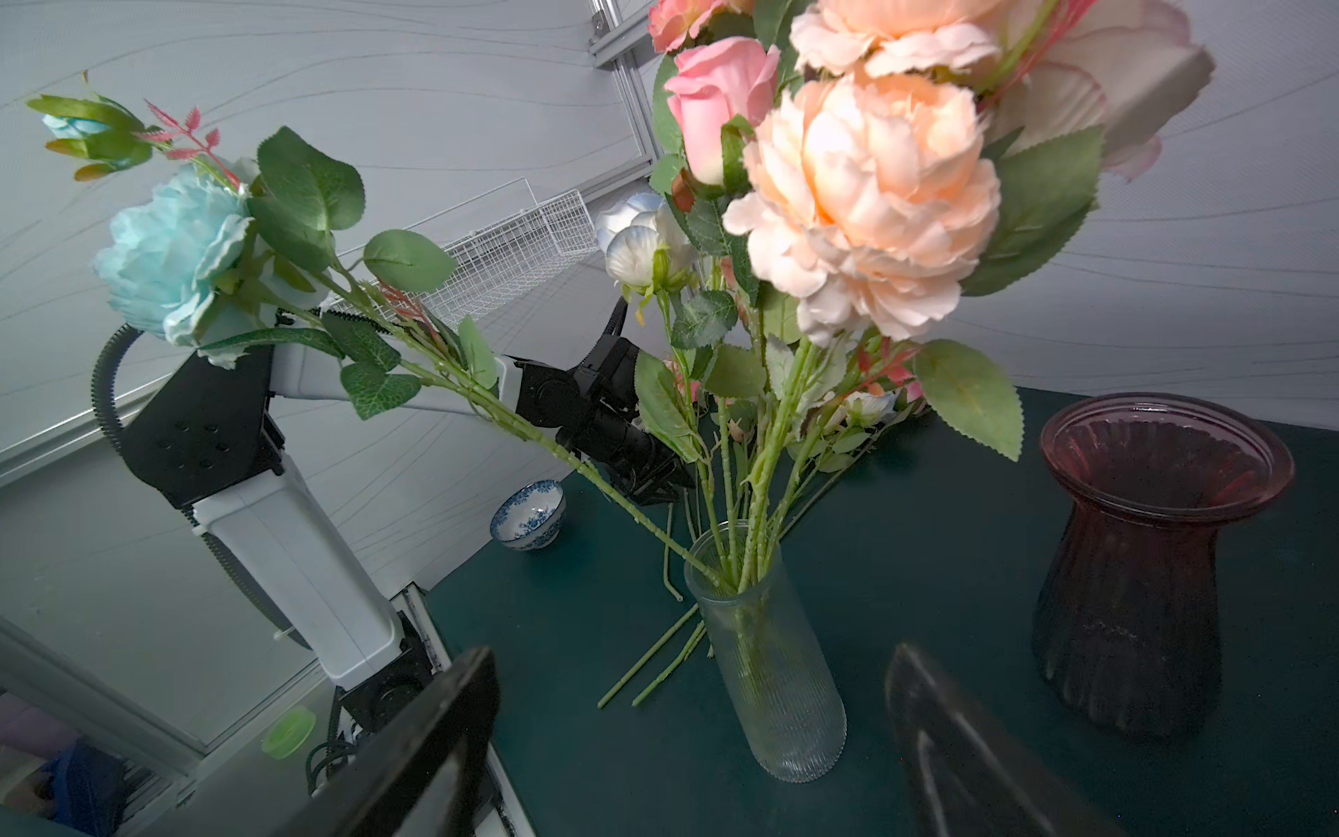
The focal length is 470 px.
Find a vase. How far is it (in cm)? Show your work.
Pixel: (1164, 466)
Edges: (1080, 711), (1186, 398)
Span in the image = sqrt((1186 - 1080)^2 + (711 - 398)^2) = 330 px
Actual span: about 21.9 cm
Depth = focal length * actual span / span in the image = 470 * 21.9 / 330 = 31.2 cm
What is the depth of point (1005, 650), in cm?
40.6
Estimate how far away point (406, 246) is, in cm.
22.9
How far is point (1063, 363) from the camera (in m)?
0.622
